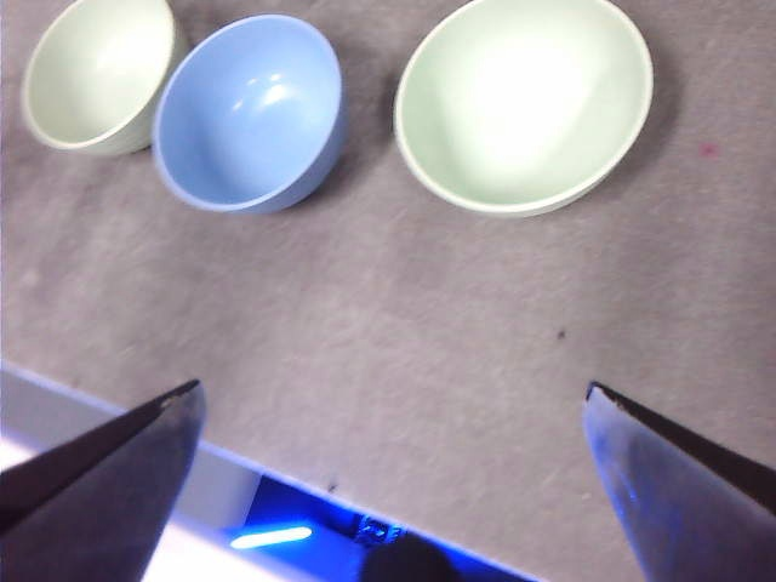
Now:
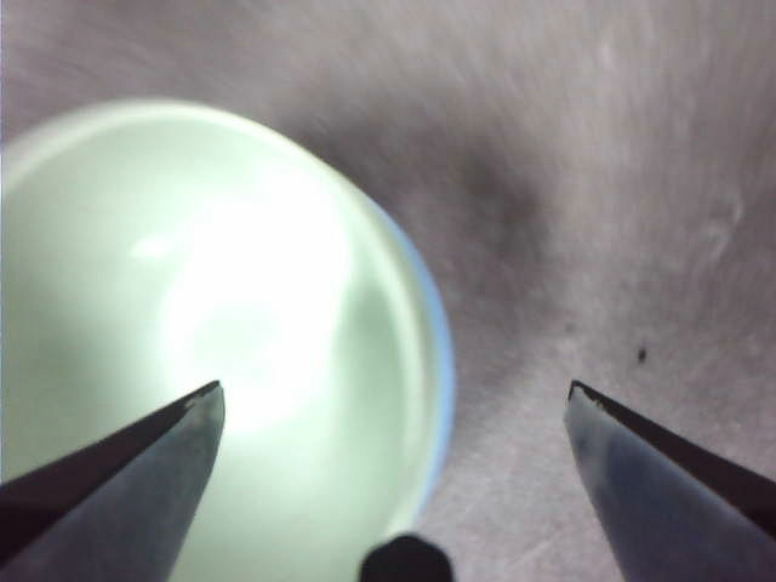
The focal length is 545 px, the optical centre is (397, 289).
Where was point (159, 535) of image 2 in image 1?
on the gripper
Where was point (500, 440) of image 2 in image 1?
[380, 170]
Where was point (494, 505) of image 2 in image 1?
[378, 201]
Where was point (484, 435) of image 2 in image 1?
[373, 170]
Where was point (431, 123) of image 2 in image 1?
[344, 34]
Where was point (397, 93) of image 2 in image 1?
[327, 24]
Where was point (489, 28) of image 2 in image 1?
out of view
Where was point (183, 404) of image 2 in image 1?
on the gripper
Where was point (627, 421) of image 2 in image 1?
on the gripper
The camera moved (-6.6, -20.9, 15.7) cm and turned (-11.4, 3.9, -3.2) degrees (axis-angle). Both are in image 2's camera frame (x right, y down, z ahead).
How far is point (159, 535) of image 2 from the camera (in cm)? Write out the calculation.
In image 1: it moves with the camera, so can't triangulate
Depth by eye ≈ 10.1 cm
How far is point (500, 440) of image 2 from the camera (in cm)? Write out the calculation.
In image 1: (380, 170)
Lens distortion: small
Corrected for the turn = (380, 170) rotated by (11.4, -3.9, 3.2) degrees = (351, 47)
Parallax in y = 47 - 440 = -393 px
Pixels from centre = 47 - 289 = -242 px
Depth = (focal length · move down - pixels from centre · move ahead) / parallax = (545 · (-20.9) - (-242) · 15.7) / (-393) = (-11390.5 - (-3799.4)) / (-393) = -7591.1 / (-393) = 19.3 cm
